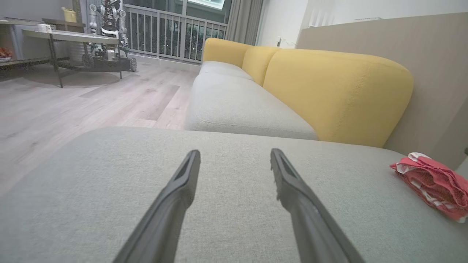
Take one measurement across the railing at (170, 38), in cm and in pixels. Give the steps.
True size ≈ 77.1 cm
Opposite edges: (167, 57), (176, 13)
Apparent size = sqrt((176 - 167)^2 + (57 - 13)^2) = 45 px
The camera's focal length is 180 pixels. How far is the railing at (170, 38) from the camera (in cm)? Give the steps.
Distance from the camera = focal length * true size / apparent size = 180 * 77.1 / 45 = 308.4 cm
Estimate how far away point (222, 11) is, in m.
3.229
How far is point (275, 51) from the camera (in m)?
1.573
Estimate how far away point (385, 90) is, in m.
0.666
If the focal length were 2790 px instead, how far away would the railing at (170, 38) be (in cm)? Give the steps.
Distance from the camera = focal length * true size / apparent size = 2790 * 77.1 / 45 = 4780.2 cm
